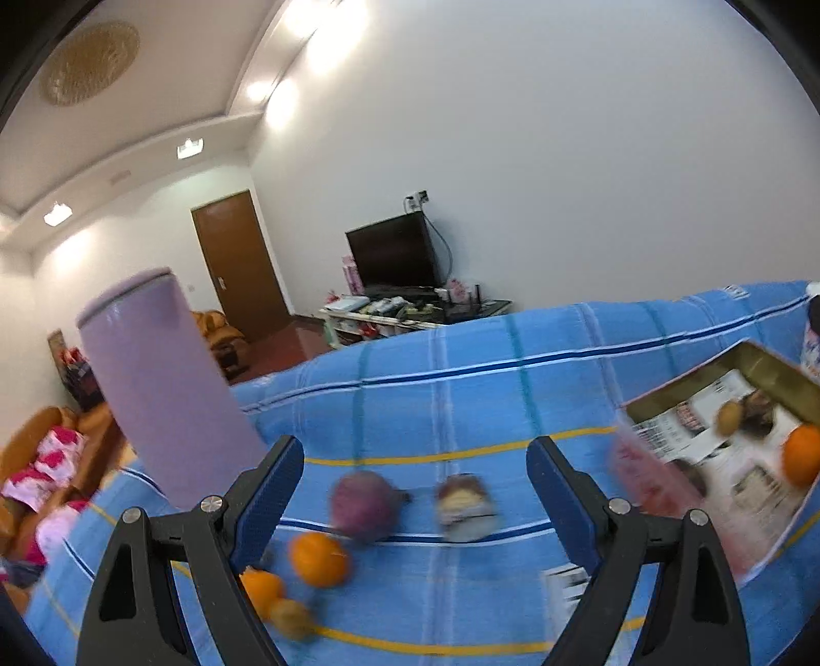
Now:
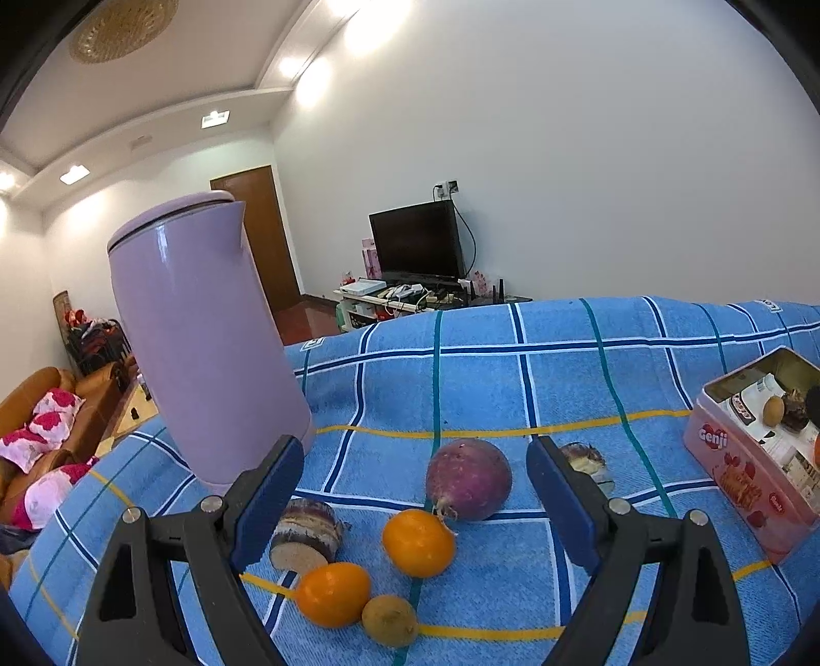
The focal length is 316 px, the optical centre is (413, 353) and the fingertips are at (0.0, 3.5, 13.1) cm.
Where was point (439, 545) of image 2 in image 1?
[332, 561]
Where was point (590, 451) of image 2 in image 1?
[472, 483]
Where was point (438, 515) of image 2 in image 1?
[336, 536]
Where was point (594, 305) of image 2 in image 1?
[519, 321]
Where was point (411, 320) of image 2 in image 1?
[343, 353]
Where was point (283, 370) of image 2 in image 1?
[233, 408]
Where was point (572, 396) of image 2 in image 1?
[488, 419]
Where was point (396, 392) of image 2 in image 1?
[329, 423]
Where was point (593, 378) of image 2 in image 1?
[511, 399]
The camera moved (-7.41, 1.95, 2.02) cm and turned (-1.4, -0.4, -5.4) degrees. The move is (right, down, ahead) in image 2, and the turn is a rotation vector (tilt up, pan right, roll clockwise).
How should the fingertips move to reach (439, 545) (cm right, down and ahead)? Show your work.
Match in image 1: (332, 561)
Lens distortion: too large to triangulate
Depth ≈ 13.7 cm
Right of the camera ≈ 1.3 cm
Down from the camera ≈ 9.6 cm
From the fingertips = (right, down, depth) − fingertips = (1.3, 9.6, 13.7) − (0.0, 3.5, 13.1) = (1.3, 6.1, 0.6) cm
Between the fingers? no
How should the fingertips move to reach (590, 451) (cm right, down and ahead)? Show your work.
Match in image 1: (472, 483)
Lens distortion: too large to triangulate
Depth ≈ 15.9 cm
Right of the camera ≈ 10.5 cm
Down from the camera ≈ 5.8 cm
From the fingertips = (right, down, depth) − fingertips = (10.5, 5.8, 15.9) − (0.0, 3.5, 13.1) = (10.5, 2.3, 2.8) cm
Between the fingers? no
